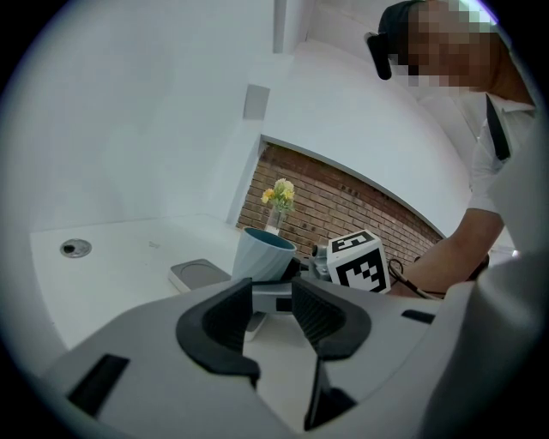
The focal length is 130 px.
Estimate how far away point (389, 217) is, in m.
0.990
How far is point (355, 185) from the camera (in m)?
0.966
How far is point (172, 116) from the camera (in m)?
0.281
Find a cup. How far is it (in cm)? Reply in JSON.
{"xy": [262, 255], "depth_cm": 14.3}
